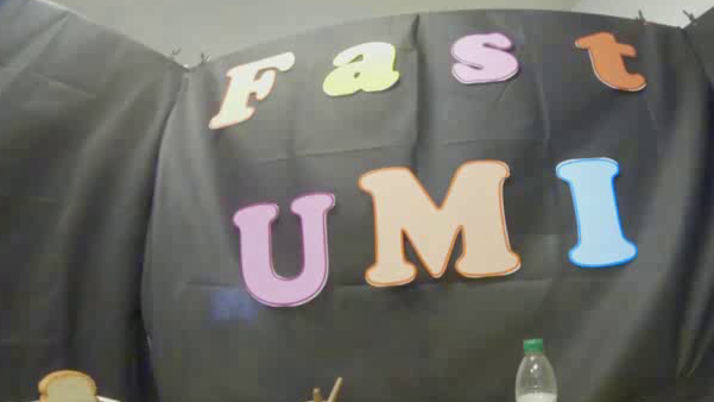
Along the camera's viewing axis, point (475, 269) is 0.90 meters out.
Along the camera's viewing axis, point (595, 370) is 0.68 meters out.
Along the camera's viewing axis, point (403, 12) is 1.33 meters out.
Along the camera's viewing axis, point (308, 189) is 1.11 meters out.
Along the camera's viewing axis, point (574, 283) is 0.81 meters out.
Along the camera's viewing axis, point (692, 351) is 0.61 meters out.
